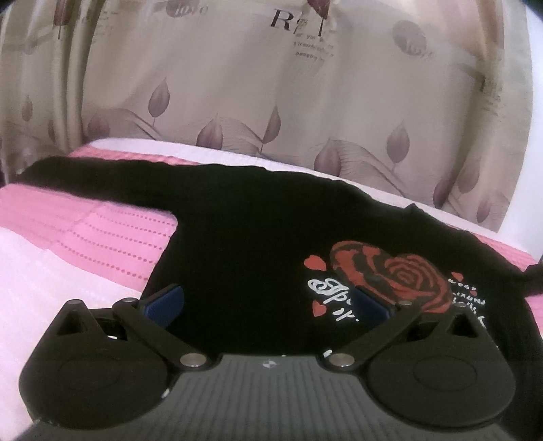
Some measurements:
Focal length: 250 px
<question>At which pixel can you see a printed motif, and how far away, in millimeters? Write none for anything that's not in the picture.</question>
<answer>390,275, 238 mm</answer>
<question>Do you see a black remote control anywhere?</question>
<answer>no</answer>
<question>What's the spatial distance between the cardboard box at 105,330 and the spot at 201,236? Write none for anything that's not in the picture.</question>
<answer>none</answer>
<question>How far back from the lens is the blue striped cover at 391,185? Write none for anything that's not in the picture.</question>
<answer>none</answer>
